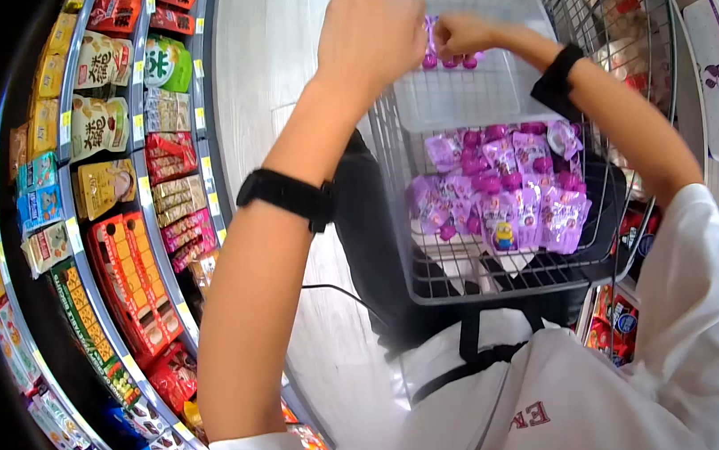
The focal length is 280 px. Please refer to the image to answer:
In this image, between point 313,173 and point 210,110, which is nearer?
point 313,173

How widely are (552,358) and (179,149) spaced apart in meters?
1.127

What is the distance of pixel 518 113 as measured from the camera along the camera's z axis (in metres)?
0.476

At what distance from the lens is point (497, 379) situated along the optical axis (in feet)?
0.987

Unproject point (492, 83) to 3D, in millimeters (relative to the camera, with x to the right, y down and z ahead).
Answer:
(271, -307, 480)

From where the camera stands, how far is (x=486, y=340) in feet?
1.255

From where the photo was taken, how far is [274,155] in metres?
0.179

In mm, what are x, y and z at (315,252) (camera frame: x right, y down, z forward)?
(-181, 111, 1113)

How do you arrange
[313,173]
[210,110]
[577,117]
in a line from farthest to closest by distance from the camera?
[210,110] → [577,117] → [313,173]

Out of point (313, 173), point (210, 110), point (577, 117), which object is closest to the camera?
point (313, 173)

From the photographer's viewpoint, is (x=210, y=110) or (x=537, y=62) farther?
(x=210, y=110)

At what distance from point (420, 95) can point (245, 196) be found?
0.459m

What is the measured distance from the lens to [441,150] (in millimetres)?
495

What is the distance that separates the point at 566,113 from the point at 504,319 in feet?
1.154

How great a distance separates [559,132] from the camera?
0.351m

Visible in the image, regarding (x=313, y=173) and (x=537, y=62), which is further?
(x=537, y=62)

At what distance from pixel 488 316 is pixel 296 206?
1.334 ft

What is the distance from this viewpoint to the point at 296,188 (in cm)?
16.1

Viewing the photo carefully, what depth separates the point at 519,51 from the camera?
0.239 m

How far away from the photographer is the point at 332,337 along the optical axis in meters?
1.285

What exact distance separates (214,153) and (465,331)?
3.927ft

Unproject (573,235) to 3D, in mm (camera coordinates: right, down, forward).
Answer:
(328, 16, 332)

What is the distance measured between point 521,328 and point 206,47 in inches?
57.20
